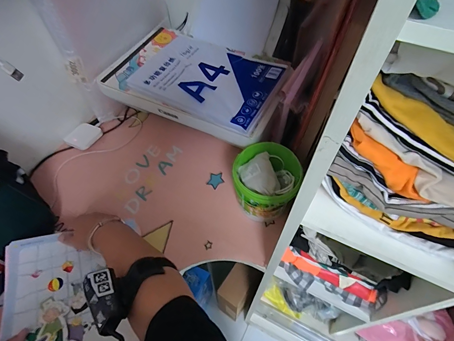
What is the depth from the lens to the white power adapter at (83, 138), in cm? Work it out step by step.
Opposite edges: (71, 146), (96, 126)
Actual size across the line of sight ~ 8.2 cm
Size in pixels = sqrt((96 - 71)**2 + (146 - 126)**2) = 32 px
Focal length ~ 280 px
Depth = focal length * actual size / size in pixels = 280 * 8.2 / 32 = 71.8 cm
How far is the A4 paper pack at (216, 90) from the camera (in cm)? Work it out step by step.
Opposite edges: (148, 59), (268, 101)
Actual size across the line of sight ~ 28.7 cm
Size in pixels = sqrt((268 - 148)**2 + (101 - 59)**2) = 127 px
Depth = focal length * actual size / size in pixels = 280 * 28.7 / 127 = 63.3 cm
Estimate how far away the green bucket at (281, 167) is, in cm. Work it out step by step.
Opposite edges: (267, 142), (267, 221)
Actual size across the line of sight ~ 16.8 cm
Size in pixels = 221 - 142 = 79 px
Depth = focal length * actual size / size in pixels = 280 * 16.8 / 79 = 59.5 cm
